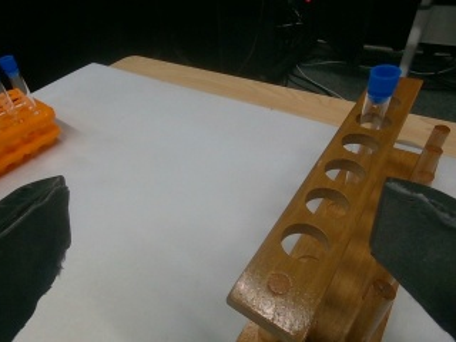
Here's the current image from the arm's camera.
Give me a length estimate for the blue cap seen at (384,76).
Approx. 2 centimetres
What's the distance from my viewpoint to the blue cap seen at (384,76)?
Approx. 19 centimetres
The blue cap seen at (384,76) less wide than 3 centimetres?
Yep
